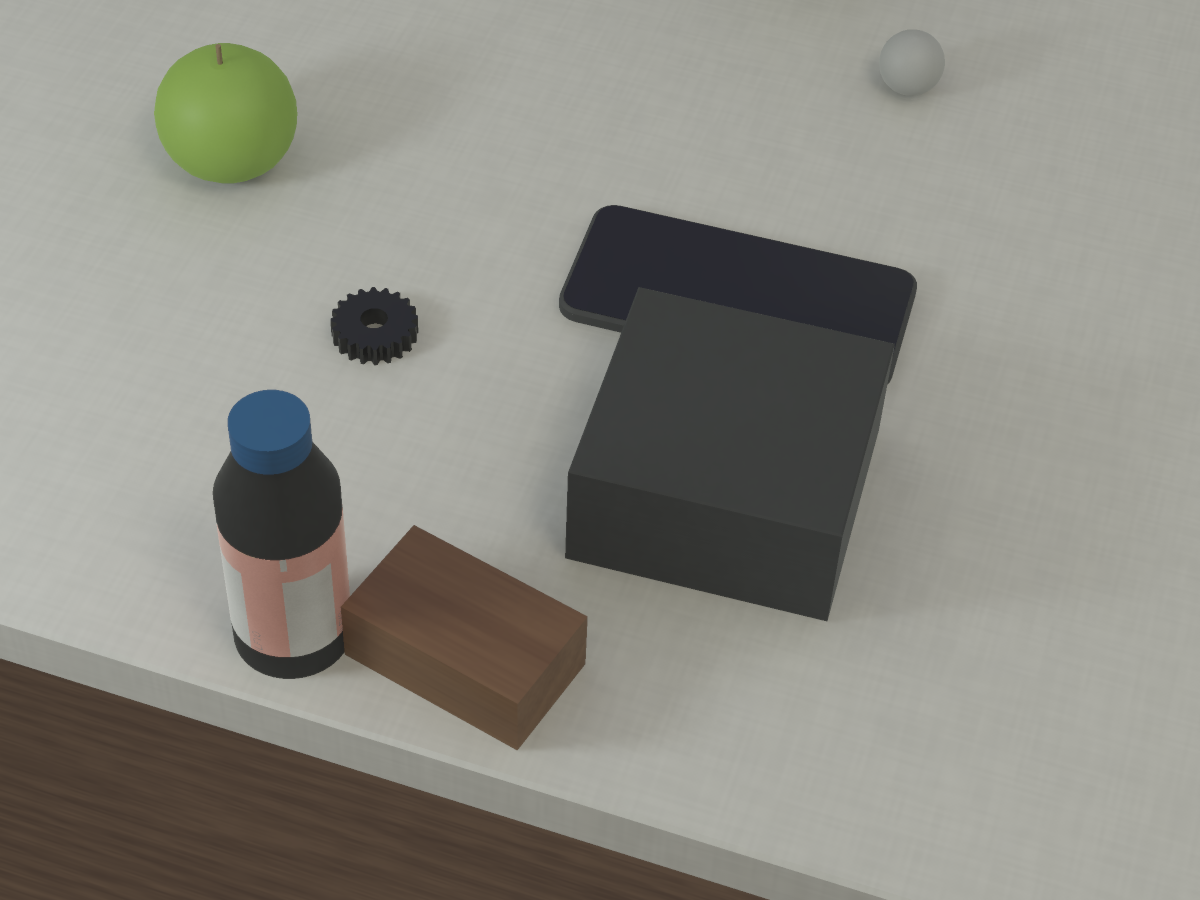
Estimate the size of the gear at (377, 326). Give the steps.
True span ~ 3.8 cm
Opposite edges: (331, 326), (417, 326)
Span in pixels = 417 - 331 = 86 px
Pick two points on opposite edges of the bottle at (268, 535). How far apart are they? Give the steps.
True span ~ 4.7 cm
Opposite edges: (219, 540), (344, 528)
Span in pixels = sqrt((344 - 219)**2 + (540 - 528)**2) = 126 px
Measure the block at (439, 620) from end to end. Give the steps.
True span ~ 9.0 cm
Opposite edges: (365, 579), (564, 690)
Span in pixels = sqrt((564 - 365)**2 + (690 - 579)**2) = 228 px
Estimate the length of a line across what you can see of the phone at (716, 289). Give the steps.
True span ~ 15.6 cm
Opposite edges: (575, 258), (904, 332)
Span in pixels = sqrt((904 - 575)**2 + (332 - 258)**2) = 337 px
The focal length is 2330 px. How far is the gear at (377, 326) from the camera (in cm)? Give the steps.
Distance from the camera = focal length * true span / span in pixels = 2330 * 3.8 / 86 = 103.0 cm
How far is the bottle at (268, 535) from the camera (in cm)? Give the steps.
Distance from the camera = focal length * true span / span in pixels = 2330 * 4.7 / 126 = 86.9 cm
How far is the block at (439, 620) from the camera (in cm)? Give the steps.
Distance from the camera = focal length * true span / span in pixels = 2330 * 9.0 / 228 = 92.0 cm
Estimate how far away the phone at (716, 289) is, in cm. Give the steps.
Distance from the camera = focal length * true span / span in pixels = 2330 * 15.6 / 337 = 107.9 cm
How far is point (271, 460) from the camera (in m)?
0.842
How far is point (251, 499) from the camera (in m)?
0.856
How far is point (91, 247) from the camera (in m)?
1.085
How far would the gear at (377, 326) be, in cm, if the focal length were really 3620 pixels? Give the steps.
Distance from the camera = focal length * true span / span in pixels = 3620 * 3.8 / 86 = 160.0 cm
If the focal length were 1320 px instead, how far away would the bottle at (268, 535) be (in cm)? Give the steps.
Distance from the camera = focal length * true span / span in pixels = 1320 * 4.7 / 126 = 49.2 cm
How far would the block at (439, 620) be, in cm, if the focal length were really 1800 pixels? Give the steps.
Distance from the camera = focal length * true span / span in pixels = 1800 * 9.0 / 228 = 71.1 cm
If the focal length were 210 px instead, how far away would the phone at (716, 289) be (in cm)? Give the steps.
Distance from the camera = focal length * true span / span in pixels = 210 * 15.6 / 337 = 9.7 cm
